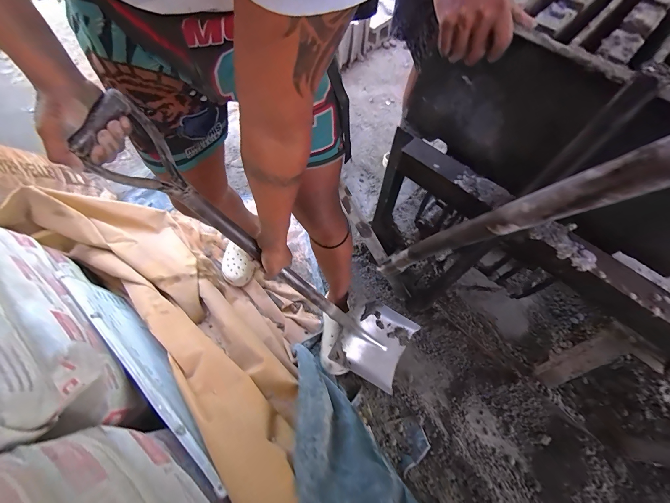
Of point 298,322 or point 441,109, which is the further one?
point 298,322

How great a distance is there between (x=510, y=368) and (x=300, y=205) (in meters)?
0.877

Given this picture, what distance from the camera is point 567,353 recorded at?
88.9cm

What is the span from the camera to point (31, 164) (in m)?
1.000

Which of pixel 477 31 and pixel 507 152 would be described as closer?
pixel 477 31

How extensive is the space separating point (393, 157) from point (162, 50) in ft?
1.614

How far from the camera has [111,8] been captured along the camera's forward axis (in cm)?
36.1

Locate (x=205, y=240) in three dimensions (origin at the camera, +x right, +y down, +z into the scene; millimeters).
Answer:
(-527, -45, 1153)

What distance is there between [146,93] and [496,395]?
122.8cm

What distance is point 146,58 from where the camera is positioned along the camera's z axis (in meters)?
0.404

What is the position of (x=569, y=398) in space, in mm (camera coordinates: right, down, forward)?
(788, 493, 954)

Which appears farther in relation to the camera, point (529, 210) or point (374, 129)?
point (374, 129)

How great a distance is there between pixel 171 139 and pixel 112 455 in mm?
484

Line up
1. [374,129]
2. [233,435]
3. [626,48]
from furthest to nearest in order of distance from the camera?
[374,129], [233,435], [626,48]

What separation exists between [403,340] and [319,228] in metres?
0.544

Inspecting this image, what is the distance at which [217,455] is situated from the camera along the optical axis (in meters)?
0.509

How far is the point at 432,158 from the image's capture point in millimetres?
618

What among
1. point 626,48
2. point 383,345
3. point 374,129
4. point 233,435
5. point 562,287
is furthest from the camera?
point 374,129

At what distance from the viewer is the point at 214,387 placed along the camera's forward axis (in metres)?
0.639

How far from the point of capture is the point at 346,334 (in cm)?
87.6

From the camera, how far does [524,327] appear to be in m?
1.095

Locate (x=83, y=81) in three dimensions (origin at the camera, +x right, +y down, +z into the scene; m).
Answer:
(-0.345, -0.233, 0.389)

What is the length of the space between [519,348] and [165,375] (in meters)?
1.147
